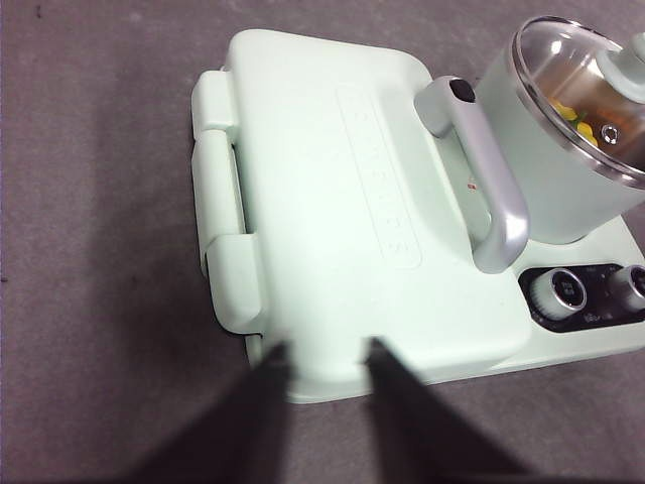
What's the grasp width for the knob seen at (x=558, y=294)? In cm, please.
Answer:
Around 3.9 cm across.
Is the lid or is the knob seen at (x=558, y=294) the farther one from the camera?
Answer:
The lid lies farther out.
